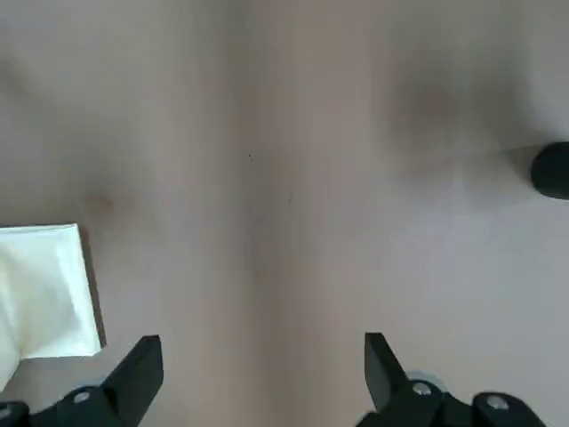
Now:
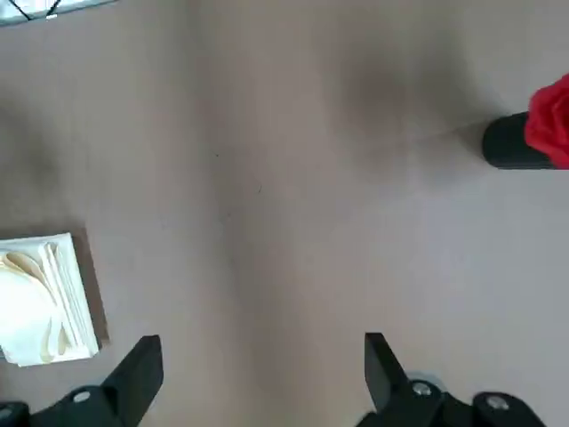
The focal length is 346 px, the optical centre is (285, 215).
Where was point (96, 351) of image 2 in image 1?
[98, 349]
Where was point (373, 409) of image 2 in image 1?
on the gripper
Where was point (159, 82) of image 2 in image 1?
[191, 66]
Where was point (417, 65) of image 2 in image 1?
[476, 77]
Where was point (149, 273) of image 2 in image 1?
[162, 274]
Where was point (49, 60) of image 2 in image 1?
[67, 29]
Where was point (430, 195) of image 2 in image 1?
[471, 218]
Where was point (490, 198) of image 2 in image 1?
[532, 227]
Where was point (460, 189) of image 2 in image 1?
[502, 215]
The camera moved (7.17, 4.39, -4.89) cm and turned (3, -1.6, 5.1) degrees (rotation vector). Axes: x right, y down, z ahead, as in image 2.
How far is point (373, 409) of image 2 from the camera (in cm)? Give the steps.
In image 1: it moves with the camera, so can't triangulate
Estimated depth ≈ 68.2 cm
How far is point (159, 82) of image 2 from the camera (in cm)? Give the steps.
In image 1: (191, 66)
Lens distortion: small
With the camera's turn undone = (191, 66) rotated by (-3, 1.6, -5.1) degrees = (191, 96)
Shift in x = 191 - 159 = 32 px
Pixels from centre = 191 - 285 = -94 px
Depth = (focal length · move right - pixels from centre · move ahead) / shift = (346 · 7.17 - (-94) · (-4.89)) / 32 = (2480.82 - 459.66) / 32 = 2021.16 / 32 = 63.2 cm
